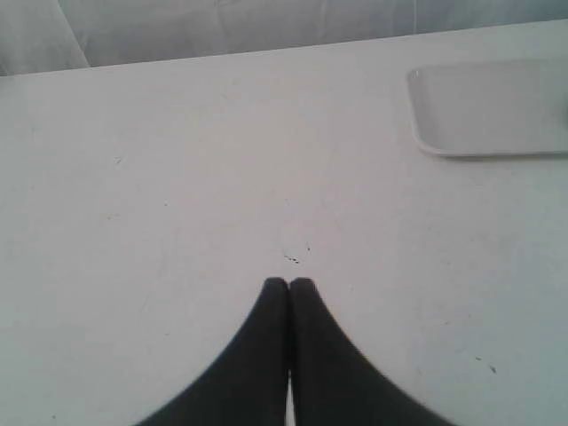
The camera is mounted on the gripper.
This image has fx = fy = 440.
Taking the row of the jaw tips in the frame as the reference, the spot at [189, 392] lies below it.
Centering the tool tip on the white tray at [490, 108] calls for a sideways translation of 21.8 cm to the right.
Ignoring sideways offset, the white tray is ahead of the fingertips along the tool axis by 36.7 cm.
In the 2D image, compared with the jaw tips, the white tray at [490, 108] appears higher.
